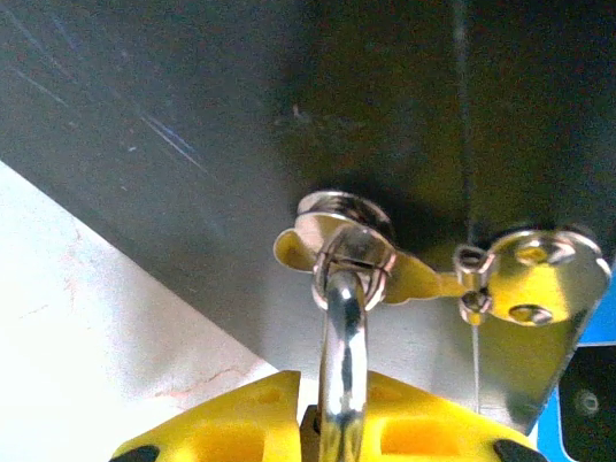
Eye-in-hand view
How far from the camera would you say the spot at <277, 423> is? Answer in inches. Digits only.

2.8

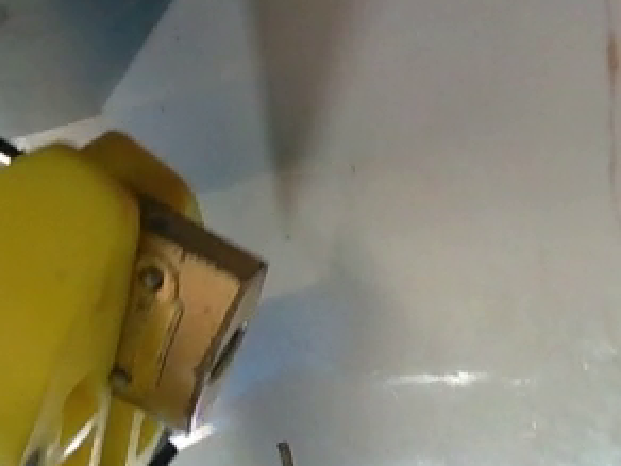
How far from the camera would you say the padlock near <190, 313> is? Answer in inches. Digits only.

4.4

